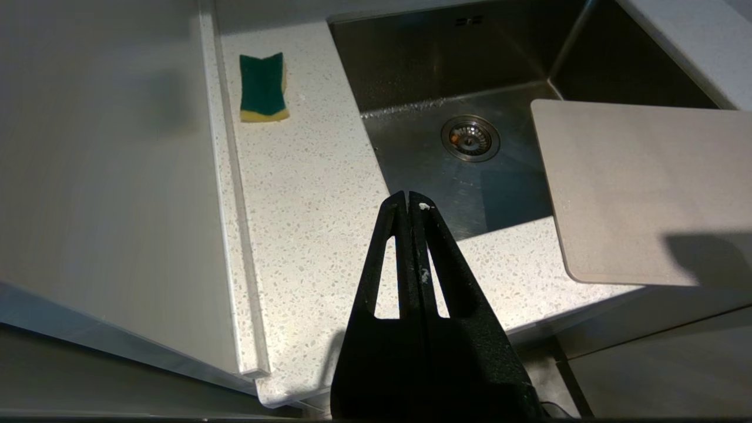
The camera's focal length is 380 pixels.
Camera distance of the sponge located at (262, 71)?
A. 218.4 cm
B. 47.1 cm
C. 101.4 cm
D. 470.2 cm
B
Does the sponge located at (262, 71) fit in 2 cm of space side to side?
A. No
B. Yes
A
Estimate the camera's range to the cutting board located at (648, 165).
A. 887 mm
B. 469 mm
B
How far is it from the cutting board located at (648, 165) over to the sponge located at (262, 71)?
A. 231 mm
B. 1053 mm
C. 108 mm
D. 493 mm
D
